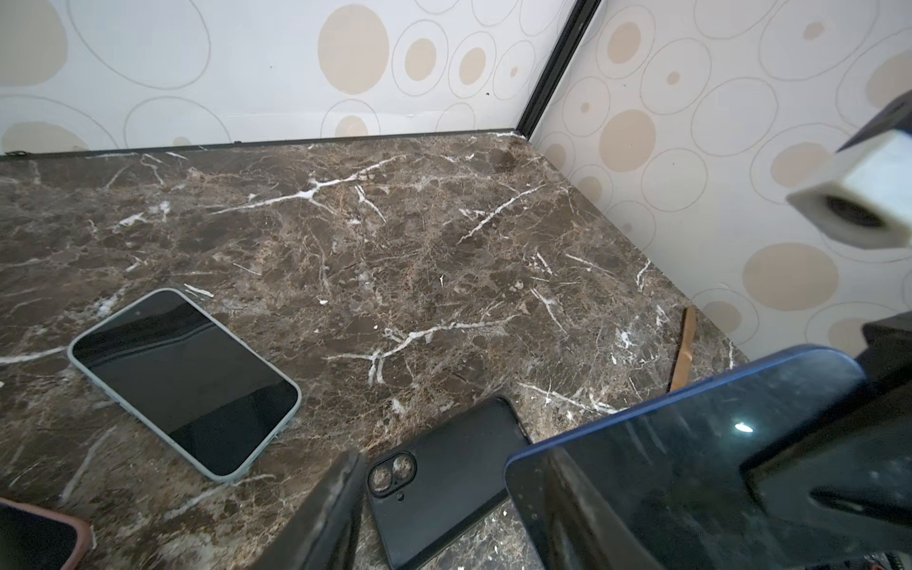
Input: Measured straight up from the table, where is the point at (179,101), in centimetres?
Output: 2.9 cm
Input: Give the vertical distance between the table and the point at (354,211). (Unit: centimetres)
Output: 0.0 cm
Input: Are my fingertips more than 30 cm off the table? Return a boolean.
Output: False
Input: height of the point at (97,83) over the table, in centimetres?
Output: 4.6 cm
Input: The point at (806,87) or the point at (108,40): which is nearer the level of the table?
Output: The point at (108,40)
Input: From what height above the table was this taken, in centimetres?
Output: 28.6 cm
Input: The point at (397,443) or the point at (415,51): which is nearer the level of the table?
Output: The point at (397,443)
